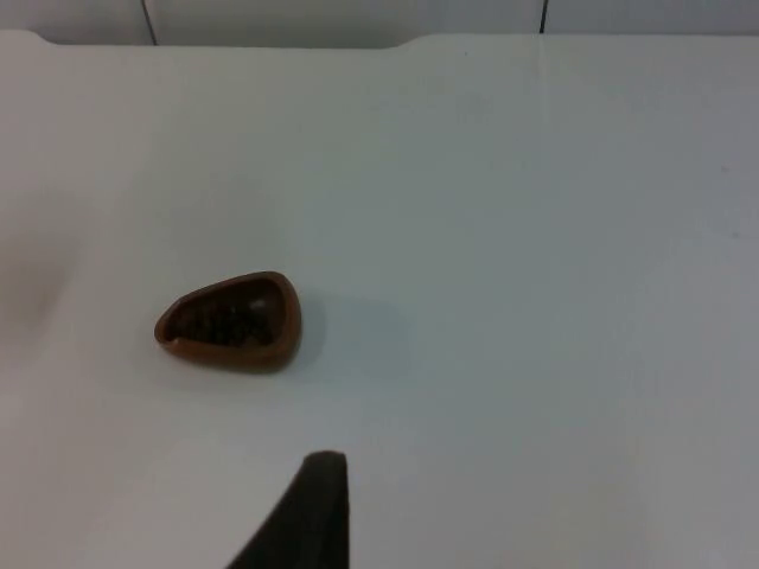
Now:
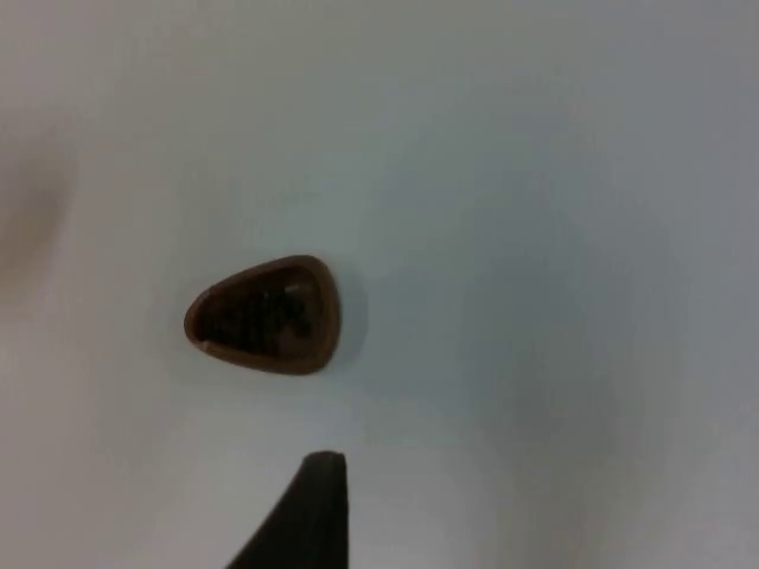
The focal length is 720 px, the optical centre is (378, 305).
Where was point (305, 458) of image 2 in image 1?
on the gripper
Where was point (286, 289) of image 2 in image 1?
[251, 306]
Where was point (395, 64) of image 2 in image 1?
[353, 156]
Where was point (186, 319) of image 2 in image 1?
[157, 325]
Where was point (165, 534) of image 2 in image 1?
[115, 514]
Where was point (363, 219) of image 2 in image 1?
[324, 259]
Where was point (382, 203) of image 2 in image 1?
[341, 247]
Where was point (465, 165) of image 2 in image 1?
[412, 221]
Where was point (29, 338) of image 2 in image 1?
[0, 350]
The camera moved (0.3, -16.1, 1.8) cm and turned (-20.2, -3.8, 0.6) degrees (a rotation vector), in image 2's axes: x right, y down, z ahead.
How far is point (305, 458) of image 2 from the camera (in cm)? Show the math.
In image 1: it moves with the camera, so can't triangulate
Estimated depth ≈ 42.1 cm
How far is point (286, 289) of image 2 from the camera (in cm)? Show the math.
In image 1: (251, 306)
Lens distortion: small
Without the rotation = (251, 306) rotated by (20.2, 3.8, -0.6) degrees = (292, 44)
Shift in y = 44 - 289 = -245 px
Pixels from centre = 44 - 305 = -261 px
Depth = (focal length × move down - pixels from centre × move ahead) / shift = (720 × (-16.1) - (-261) × 1.8) / (-245) = (-11592 - (-469.8)) / (-245) = -11122.2 / (-245) = 45.4 cm
